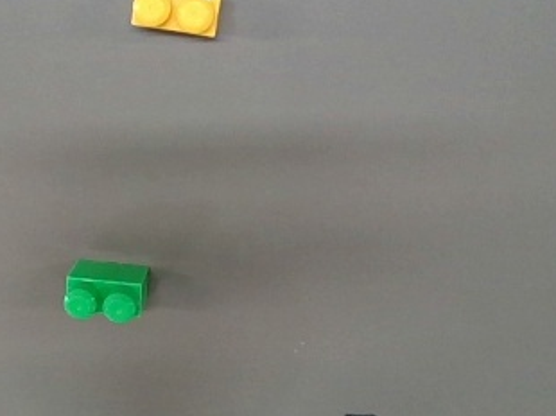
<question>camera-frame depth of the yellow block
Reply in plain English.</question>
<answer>The camera is 49.7 centimeters from the yellow block.</answer>
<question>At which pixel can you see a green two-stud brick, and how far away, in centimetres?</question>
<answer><106, 289>, 56.3 centimeters</answer>
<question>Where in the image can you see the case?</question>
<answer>I'd need a view that shows the case, and this one doesn't.</answer>
